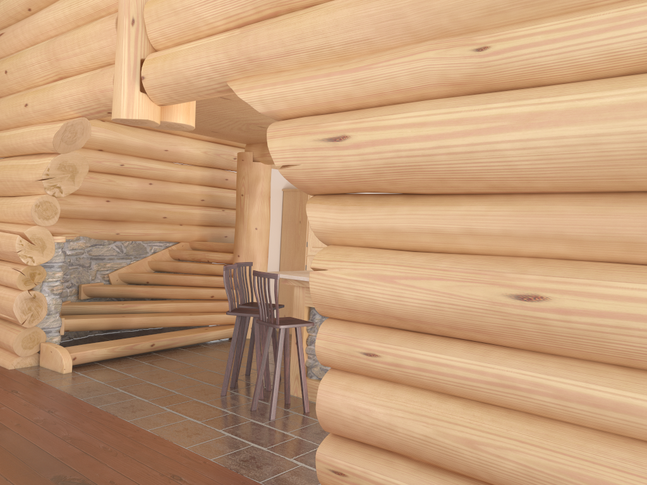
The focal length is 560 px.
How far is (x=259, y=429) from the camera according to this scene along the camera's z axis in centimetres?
479

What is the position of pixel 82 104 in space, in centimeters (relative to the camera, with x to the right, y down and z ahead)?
(-235, -135, 546)

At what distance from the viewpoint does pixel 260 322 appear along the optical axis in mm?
5204

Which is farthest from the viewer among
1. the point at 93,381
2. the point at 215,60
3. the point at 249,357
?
the point at 249,357

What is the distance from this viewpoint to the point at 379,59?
3223 mm

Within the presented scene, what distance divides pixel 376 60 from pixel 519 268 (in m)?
1.44

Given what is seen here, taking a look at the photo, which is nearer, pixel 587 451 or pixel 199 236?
pixel 587 451

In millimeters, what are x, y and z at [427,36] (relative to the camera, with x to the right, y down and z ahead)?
(568, -1124, 3063)

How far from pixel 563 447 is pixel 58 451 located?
349 cm

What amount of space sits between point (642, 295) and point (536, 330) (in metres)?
0.47

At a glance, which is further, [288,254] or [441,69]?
[288,254]

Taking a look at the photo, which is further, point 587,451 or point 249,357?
point 249,357

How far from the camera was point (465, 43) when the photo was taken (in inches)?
114

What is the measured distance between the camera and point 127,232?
8.61 metres

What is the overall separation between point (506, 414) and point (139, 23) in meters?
4.18

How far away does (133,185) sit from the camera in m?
8.61

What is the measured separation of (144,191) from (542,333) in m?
7.37

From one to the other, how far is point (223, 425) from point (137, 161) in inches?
204

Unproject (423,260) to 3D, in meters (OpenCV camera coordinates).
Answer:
(0.54, 0.10, 3.00)

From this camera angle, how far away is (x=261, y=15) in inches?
156

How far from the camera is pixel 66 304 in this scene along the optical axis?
7.56m

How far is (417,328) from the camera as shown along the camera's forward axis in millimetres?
3087

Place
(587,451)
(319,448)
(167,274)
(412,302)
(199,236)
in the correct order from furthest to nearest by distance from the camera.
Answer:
(199,236) > (167,274) > (319,448) > (412,302) > (587,451)
